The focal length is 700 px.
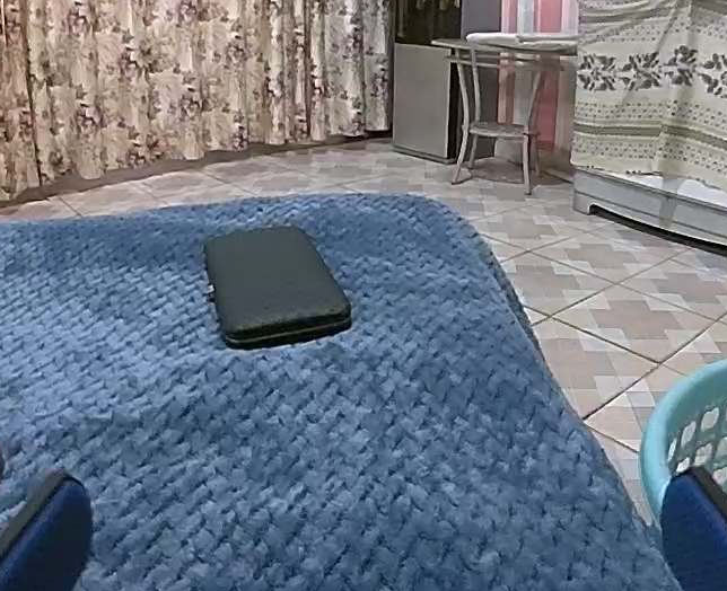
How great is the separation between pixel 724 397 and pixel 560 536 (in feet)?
0.556

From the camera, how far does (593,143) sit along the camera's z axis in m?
2.160

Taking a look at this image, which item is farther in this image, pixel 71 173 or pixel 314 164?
pixel 314 164

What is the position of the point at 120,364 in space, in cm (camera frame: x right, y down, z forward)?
(-14.3, 4.1, 39.0)

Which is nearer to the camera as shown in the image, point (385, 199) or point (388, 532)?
point (388, 532)

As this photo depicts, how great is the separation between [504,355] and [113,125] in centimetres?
252.2

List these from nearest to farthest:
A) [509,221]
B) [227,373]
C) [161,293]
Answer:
[227,373]
[161,293]
[509,221]

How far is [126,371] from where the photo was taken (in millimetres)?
383

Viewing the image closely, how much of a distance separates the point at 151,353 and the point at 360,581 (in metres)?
0.213

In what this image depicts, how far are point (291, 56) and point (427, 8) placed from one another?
2.057ft

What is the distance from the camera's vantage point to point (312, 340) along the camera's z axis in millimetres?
418

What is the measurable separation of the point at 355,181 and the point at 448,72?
639mm

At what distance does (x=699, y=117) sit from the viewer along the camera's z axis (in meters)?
1.832

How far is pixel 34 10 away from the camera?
7.154 ft

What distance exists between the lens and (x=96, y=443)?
315 millimetres

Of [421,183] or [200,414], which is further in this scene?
[421,183]

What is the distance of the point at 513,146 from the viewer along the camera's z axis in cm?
278.2

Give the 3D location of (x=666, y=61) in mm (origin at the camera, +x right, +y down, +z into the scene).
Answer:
(906, -695, 1855)

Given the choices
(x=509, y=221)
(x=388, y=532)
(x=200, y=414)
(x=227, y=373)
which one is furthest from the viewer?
(x=509, y=221)

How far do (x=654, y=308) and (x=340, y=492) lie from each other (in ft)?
4.903

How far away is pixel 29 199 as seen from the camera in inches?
95.22

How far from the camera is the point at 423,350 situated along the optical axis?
1.292ft

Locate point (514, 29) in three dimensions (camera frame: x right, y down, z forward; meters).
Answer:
(0.654, -1.152, 2.818)
